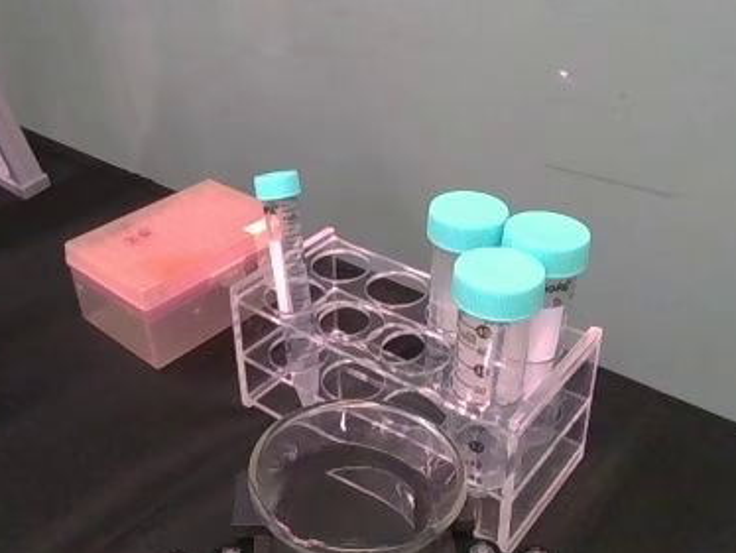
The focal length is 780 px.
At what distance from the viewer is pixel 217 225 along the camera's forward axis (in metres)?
0.474

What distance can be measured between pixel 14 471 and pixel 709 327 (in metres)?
0.577

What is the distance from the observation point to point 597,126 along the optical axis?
2.230 ft

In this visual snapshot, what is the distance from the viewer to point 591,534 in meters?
0.352

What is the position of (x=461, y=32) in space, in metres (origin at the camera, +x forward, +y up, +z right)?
(0.716, 0.227, 0.086)

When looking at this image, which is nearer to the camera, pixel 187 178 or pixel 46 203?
pixel 46 203

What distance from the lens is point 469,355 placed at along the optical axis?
31.4 cm

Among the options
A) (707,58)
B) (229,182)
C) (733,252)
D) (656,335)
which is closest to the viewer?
(707,58)

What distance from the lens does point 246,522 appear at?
143 mm

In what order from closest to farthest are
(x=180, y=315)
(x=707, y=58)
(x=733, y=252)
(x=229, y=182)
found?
(x=180, y=315) < (x=707, y=58) < (x=733, y=252) < (x=229, y=182)

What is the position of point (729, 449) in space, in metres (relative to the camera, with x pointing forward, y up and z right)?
(0.388, -0.081, 0.169)

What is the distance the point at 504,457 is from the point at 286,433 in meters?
0.184

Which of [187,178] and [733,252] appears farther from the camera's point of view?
[187,178]

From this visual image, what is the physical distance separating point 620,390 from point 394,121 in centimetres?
46.4

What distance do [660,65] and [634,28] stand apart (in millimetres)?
36

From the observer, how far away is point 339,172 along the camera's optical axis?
905 millimetres

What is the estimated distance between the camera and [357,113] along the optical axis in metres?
0.843

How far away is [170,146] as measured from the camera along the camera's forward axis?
1.098 m

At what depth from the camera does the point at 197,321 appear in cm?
44.7

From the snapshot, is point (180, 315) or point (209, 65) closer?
point (180, 315)

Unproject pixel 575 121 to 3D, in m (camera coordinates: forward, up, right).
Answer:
(0.690, 0.137, 0.181)

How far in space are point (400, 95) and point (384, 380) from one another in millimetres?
479

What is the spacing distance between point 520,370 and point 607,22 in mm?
419
